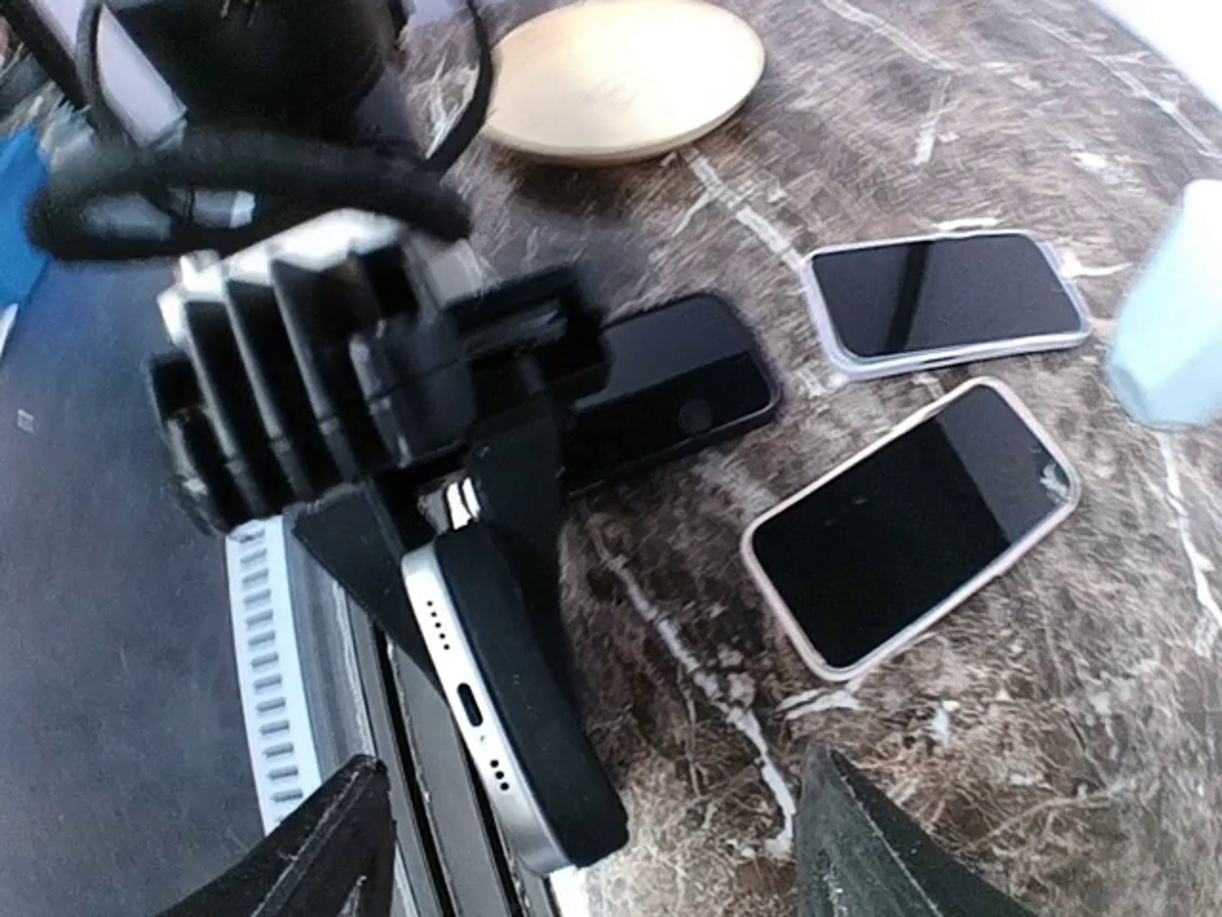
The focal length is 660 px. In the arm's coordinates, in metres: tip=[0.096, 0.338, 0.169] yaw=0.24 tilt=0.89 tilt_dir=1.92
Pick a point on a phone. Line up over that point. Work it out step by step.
Phone: at (867, 554)
Going straight down, the gripper lands at: (608, 786)
Offset right in the image ≈ 0.089 m
Offset up in the image ≈ 0.076 m
Image right, in the arm's axes = (cos(yaw), sin(yaw)) = (cos(0.24), sin(0.24)) = (0.971, 0.238)
Image up, in the arm's axes = (-sin(yaw), cos(yaw)) = (-0.238, 0.971)
Move = offset right × image right + offset up × image up = 0.089 × (0.971, 0.238) + 0.076 × (-0.238, 0.971) = (0.068, 0.095) m
Goal = tip + move = (0.096, 0.338) + (0.068, 0.095) = (0.164, 0.433) m
Distance to move = √(0.068² + 0.095²) = 0.117 m
Already lined up (within 0.02 m)? 0.117 ≥ 0.02, so no
